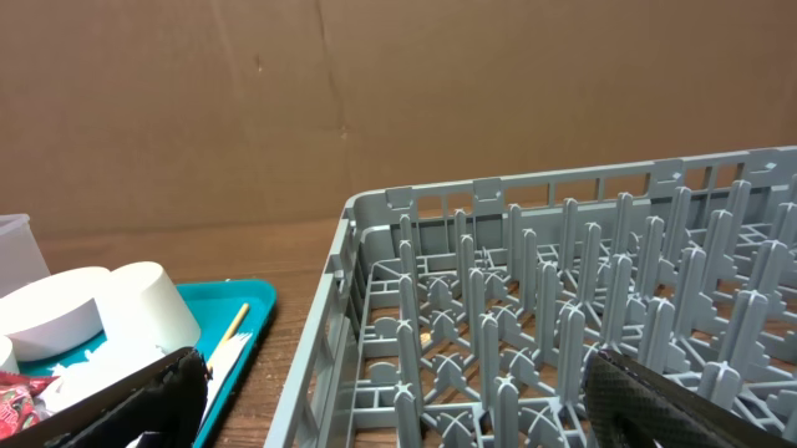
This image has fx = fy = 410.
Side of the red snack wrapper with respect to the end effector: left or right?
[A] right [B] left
[B]
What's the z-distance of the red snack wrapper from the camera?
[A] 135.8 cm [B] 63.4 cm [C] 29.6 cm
[C]
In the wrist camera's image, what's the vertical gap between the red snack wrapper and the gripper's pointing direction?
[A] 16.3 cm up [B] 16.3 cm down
[B]
